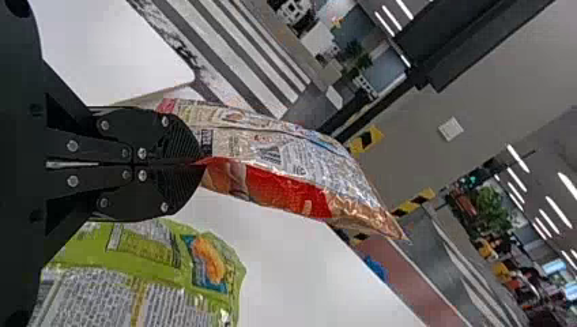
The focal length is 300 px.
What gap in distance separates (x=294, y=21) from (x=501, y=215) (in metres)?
8.63

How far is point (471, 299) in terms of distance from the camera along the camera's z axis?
464.9cm

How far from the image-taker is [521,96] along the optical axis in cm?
186.9

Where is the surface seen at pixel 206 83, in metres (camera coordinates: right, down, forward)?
(-0.700, -0.631, 2.375)

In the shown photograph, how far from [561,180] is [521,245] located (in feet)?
11.30

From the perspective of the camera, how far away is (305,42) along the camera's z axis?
8.04 meters

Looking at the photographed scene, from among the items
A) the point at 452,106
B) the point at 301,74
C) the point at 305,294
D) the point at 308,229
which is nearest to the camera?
the point at 305,294

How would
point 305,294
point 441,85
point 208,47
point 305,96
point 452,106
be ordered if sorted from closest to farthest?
1. point 305,294
2. point 441,85
3. point 452,106
4. point 208,47
5. point 305,96

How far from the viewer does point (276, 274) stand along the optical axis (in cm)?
46.9

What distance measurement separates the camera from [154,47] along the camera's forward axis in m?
0.52

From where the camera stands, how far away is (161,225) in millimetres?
306

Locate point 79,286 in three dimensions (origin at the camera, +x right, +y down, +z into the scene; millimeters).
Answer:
(-156, 91, 213)

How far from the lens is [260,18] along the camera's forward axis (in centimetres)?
621.0

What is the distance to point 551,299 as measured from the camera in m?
8.51

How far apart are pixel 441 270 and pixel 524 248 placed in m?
7.51

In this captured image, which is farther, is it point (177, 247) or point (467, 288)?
point (467, 288)

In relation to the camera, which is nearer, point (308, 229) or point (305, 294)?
point (305, 294)

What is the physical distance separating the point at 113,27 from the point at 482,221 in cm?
1090.6

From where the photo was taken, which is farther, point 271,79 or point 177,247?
point 271,79

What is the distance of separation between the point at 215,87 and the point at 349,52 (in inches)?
476.11

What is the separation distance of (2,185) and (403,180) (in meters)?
2.30

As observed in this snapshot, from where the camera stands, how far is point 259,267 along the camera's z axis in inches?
17.59

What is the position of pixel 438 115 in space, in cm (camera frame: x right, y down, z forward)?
(99.2, -32.1, 200.4)
